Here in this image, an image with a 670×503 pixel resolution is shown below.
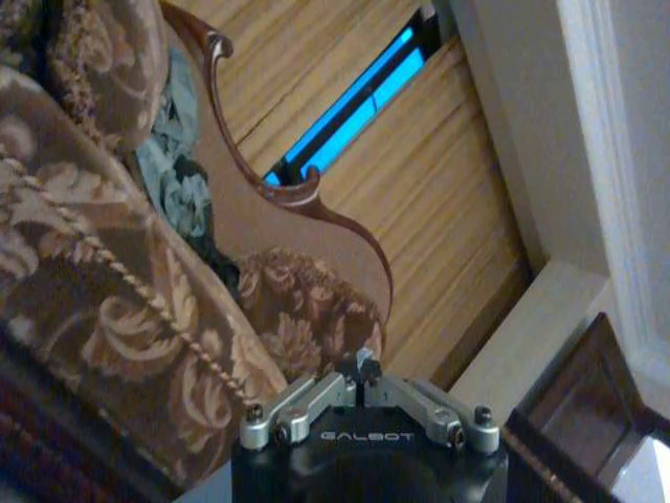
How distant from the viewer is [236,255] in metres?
1.449

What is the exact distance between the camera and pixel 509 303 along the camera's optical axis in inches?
130.84

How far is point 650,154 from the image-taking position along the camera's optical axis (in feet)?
6.711

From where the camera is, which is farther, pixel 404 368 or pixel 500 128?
pixel 404 368

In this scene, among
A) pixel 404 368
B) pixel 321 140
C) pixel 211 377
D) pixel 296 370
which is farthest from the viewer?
pixel 404 368

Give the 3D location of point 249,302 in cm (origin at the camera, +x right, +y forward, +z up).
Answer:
(-33.8, 129.1, -13.2)

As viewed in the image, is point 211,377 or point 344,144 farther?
point 344,144

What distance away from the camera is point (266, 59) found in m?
2.002

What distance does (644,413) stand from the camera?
8.589 feet

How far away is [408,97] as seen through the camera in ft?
8.057

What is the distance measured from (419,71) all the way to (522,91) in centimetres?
71.2

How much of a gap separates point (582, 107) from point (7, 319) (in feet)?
8.513

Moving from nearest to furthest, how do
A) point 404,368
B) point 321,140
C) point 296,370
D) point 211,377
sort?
point 211,377 → point 296,370 → point 321,140 → point 404,368

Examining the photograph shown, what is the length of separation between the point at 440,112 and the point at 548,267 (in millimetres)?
1364

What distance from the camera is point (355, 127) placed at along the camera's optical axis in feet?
8.050

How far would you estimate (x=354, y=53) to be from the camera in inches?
85.13

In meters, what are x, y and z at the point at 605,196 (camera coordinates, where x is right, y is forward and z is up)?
(1.786, 2.258, 0.298)

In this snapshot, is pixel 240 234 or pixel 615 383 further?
pixel 615 383

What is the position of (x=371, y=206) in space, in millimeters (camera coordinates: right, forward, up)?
(239, 2529, 272)

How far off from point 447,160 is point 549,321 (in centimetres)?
121.0

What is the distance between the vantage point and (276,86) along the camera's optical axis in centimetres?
204.6

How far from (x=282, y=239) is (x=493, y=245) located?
2.237m

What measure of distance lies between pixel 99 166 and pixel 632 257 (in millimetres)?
3212
